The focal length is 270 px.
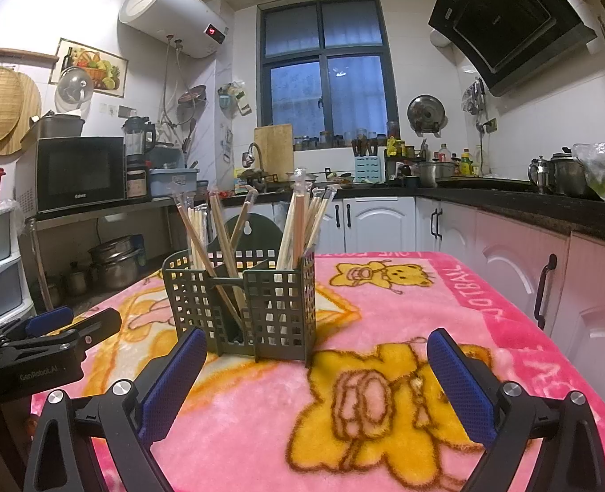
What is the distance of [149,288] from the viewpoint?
56.7cm

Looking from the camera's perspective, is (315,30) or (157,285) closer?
(157,285)

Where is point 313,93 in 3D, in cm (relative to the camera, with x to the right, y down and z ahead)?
(8.2, -129.4, 206.6)

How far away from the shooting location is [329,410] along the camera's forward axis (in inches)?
8.13

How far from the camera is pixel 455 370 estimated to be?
0.079 meters

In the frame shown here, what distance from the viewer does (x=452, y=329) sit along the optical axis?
0.983 feet

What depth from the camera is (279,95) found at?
84.39 inches

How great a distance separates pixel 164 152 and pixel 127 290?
3.942ft

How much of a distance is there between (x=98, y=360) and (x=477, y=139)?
215.0 cm

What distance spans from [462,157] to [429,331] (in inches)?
64.58

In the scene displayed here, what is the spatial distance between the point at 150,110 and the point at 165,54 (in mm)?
510

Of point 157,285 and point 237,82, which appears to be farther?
point 237,82

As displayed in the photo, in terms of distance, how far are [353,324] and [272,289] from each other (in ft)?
0.476

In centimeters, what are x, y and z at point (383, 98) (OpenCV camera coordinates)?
(64.6, -122.3, 194.3)

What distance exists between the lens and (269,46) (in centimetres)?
204.9

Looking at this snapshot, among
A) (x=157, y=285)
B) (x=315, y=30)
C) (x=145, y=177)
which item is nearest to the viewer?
(x=157, y=285)

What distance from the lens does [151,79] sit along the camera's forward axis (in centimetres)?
143.3

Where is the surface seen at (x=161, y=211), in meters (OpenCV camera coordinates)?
(-0.983, -0.243, 1.717)

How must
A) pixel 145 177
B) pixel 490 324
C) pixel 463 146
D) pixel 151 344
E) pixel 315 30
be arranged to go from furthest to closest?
pixel 315 30, pixel 463 146, pixel 145 177, pixel 151 344, pixel 490 324

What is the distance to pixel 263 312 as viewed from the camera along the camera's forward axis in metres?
0.280

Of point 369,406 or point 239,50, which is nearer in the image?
point 369,406

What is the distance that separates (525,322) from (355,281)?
0.328 metres

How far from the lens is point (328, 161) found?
6.582ft
